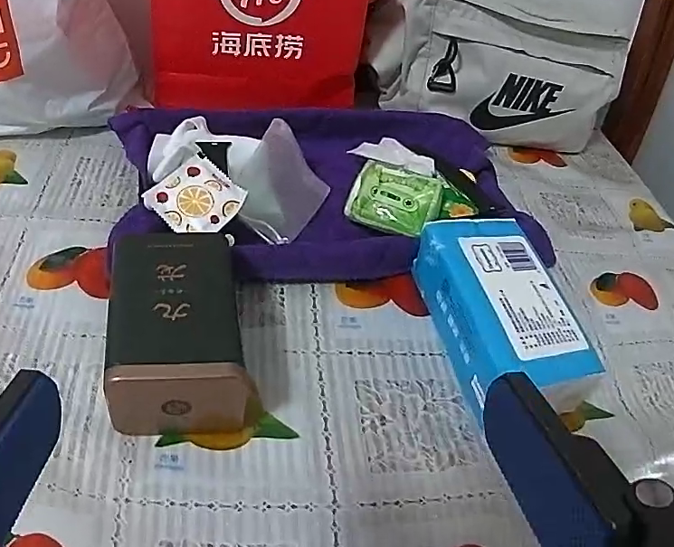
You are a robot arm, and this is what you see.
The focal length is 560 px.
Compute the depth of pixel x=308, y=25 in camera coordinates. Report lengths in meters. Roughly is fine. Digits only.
0.54
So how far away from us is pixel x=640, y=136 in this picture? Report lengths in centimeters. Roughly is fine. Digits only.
82
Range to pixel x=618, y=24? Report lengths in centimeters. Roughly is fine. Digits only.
73
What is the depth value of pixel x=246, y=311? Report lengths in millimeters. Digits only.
412
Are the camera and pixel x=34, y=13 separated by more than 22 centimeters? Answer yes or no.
yes
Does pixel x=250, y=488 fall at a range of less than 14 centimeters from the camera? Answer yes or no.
no
